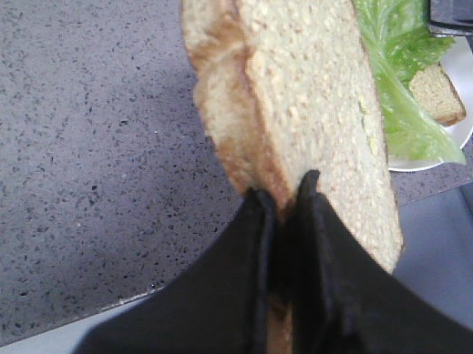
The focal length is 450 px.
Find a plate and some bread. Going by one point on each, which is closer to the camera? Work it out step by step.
Plate: at (458, 64), depth ≈ 37.8 cm
Bread: at (432, 89), depth ≈ 34.3 cm
Compare the depths: 34.3 < 37.8
Closer: bread
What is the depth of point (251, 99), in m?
0.10
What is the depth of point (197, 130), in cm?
28.1
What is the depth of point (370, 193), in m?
0.16
